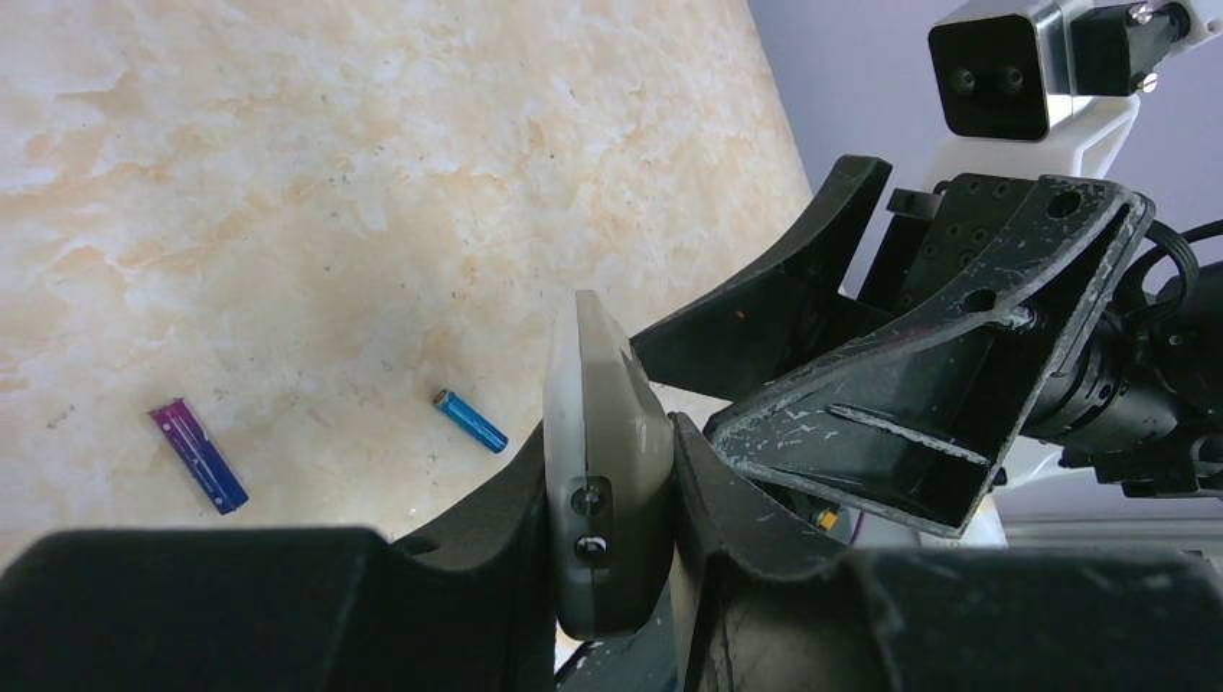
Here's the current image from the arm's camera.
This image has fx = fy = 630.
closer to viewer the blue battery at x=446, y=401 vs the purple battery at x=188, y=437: the purple battery
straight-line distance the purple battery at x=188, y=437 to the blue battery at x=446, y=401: 10 centimetres
